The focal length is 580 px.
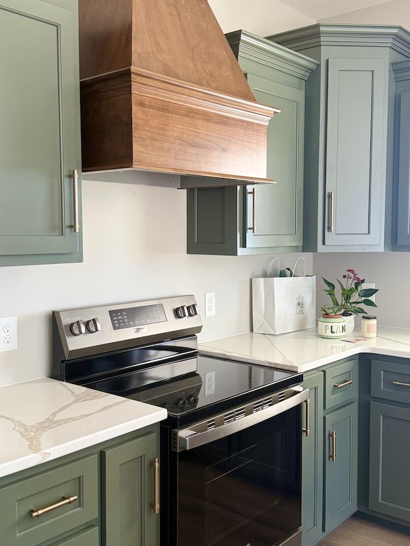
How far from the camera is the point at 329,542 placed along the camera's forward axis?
2699 millimetres

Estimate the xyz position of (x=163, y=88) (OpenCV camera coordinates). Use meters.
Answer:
(-0.13, -0.59, 1.83)

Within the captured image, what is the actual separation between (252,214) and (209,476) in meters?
1.15

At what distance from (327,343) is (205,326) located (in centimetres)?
59

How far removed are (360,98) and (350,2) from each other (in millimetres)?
726

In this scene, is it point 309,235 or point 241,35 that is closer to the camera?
point 241,35

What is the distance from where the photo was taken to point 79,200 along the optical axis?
1805 mm

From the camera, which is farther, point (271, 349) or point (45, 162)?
point (271, 349)

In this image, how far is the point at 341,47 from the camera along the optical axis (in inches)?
110

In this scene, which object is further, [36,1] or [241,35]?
[241,35]

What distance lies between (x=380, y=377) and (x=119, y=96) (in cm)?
174

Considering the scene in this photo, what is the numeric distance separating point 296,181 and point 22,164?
1.50m

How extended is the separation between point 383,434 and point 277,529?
2.61 feet

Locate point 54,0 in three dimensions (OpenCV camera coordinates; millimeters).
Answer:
(-445, -803, 1699)

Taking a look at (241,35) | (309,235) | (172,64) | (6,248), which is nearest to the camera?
(6,248)

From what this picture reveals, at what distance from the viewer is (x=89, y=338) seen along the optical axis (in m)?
2.08

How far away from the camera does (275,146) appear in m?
2.64

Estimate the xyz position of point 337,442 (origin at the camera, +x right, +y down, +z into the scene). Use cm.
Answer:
(60, 77, 262)

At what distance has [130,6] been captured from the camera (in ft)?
6.05

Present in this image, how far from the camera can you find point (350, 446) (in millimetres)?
2709

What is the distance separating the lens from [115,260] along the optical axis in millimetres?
2322

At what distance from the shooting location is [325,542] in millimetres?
2705

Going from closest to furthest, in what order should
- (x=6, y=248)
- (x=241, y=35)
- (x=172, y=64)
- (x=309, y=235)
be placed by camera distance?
(x=6, y=248) < (x=172, y=64) < (x=241, y=35) < (x=309, y=235)
